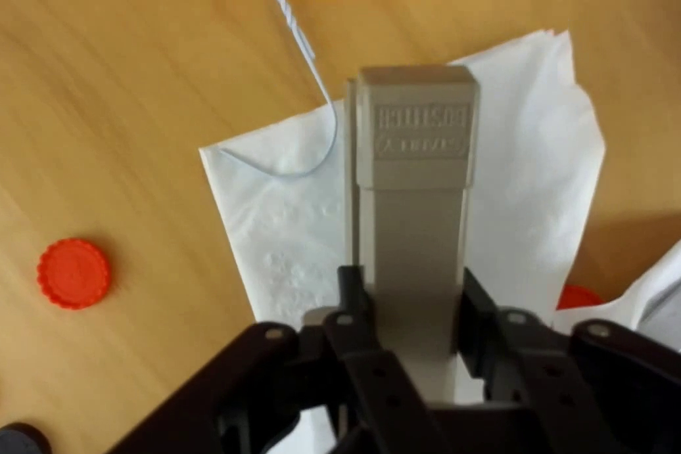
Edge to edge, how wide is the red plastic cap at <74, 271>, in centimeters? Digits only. 3.3
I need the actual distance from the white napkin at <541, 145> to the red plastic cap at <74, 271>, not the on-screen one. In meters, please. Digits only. 0.209
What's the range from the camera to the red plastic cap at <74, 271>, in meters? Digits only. 0.219
